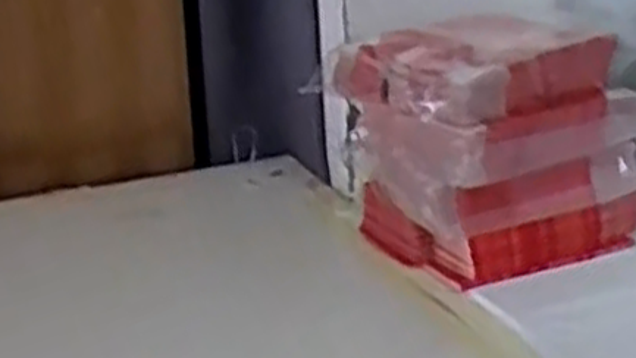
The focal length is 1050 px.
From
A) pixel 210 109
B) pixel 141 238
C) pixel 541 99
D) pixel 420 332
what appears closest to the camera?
pixel 420 332

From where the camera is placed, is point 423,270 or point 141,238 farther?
point 141,238

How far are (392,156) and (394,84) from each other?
0.203 ft

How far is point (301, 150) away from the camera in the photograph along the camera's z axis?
117.1 cm

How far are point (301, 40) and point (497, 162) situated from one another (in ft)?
1.235

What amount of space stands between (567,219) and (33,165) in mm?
659

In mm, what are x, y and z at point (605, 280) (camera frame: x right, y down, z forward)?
(232, 82, 858)

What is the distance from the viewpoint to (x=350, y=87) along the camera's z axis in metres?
0.944

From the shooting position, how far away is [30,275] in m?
1.022

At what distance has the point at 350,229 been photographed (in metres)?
1.024

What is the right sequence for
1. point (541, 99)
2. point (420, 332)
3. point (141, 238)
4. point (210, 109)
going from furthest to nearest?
point (210, 109)
point (141, 238)
point (541, 99)
point (420, 332)

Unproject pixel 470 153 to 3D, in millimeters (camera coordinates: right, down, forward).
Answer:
(117, -20, 805)

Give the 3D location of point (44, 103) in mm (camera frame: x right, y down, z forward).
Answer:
(-328, -91, 1248)

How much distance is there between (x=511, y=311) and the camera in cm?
83.3

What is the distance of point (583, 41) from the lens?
881 millimetres

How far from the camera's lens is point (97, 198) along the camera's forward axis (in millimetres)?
1118

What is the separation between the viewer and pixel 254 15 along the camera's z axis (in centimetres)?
125.5

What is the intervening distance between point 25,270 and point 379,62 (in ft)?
1.352

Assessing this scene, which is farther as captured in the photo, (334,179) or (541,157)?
(334,179)

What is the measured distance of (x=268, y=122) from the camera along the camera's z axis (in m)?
1.201

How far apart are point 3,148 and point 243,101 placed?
29.3 cm

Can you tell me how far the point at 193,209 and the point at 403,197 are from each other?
10.86 inches

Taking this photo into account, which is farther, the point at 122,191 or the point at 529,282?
the point at 122,191
